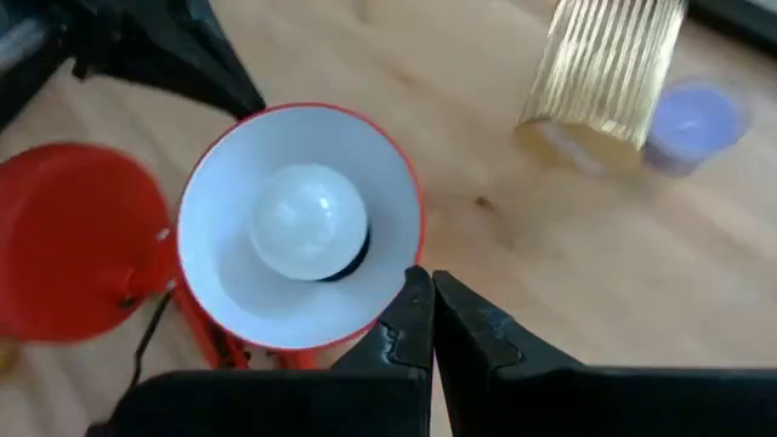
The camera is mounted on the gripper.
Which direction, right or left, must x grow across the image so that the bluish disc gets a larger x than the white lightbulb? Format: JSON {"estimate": "right"}
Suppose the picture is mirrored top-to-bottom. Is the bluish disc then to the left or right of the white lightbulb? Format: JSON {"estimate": "right"}
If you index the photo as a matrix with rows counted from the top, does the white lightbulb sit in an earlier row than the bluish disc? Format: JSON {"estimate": "no"}
